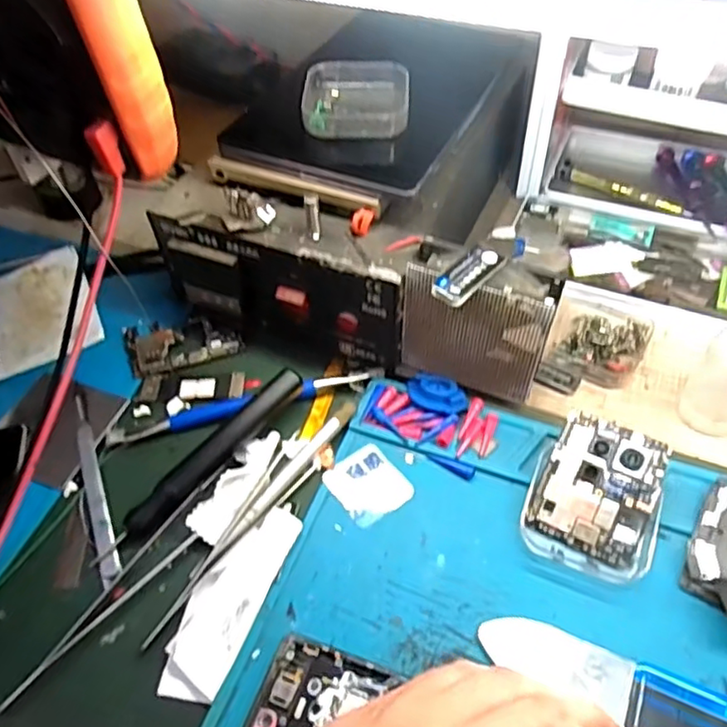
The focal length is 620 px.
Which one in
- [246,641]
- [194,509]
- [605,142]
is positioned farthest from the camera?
[605,142]

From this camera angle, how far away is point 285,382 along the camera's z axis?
36.1 centimetres

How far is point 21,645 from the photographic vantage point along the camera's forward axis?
292 mm

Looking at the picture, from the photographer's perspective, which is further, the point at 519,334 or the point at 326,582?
the point at 519,334

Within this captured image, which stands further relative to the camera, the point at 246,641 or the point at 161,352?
the point at 161,352

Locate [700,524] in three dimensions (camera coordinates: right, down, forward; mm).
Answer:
(169, 81, 312)

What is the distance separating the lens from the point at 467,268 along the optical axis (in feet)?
1.046

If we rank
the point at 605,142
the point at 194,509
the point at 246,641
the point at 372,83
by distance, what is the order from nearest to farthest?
the point at 246,641 < the point at 194,509 < the point at 372,83 < the point at 605,142

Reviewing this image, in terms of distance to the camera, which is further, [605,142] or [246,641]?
[605,142]

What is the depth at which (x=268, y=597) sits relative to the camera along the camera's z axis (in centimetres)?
30.4

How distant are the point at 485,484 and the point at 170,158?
234mm

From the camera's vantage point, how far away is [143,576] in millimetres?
310

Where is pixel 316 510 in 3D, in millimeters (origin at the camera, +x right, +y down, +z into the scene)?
(-25, 79, 332)

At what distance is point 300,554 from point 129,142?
215 millimetres

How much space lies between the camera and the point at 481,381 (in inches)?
14.25

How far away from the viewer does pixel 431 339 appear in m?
0.357

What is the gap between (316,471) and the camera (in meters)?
0.348

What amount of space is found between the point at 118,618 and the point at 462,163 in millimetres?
329

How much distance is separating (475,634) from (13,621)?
22.3 centimetres

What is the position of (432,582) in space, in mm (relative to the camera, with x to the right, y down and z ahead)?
(34, 108, 308)

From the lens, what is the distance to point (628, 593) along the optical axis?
0.980 ft

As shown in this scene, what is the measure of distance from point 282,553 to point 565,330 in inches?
9.14

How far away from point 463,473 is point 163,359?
0.203 metres
